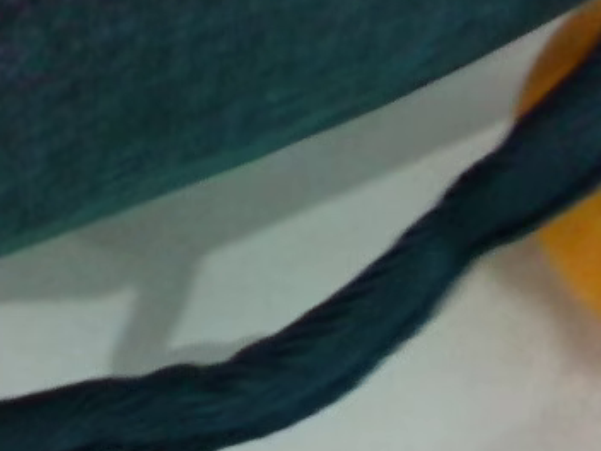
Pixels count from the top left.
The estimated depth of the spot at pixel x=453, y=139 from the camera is 22.2 cm.
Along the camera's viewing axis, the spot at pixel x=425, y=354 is 20.8 cm out.
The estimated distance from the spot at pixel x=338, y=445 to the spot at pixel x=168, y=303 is 4.4 cm.
